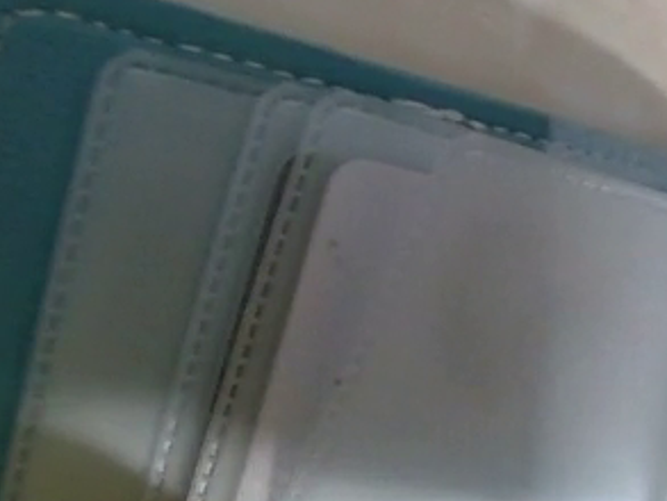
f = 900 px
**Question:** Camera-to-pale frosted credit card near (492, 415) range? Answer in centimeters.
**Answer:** 10.1 centimetres

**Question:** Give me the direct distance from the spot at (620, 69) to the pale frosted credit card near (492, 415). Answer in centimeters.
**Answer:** 4.3 centimetres

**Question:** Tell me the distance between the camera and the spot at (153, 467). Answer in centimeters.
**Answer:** 8.9 centimetres

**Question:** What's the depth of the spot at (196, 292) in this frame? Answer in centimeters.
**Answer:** 8.6 centimetres

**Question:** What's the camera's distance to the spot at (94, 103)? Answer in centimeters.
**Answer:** 7.9 centimetres

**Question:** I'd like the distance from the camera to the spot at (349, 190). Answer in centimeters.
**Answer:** 8.8 centimetres

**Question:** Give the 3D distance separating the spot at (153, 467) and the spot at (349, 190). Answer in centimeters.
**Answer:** 3.3 centimetres

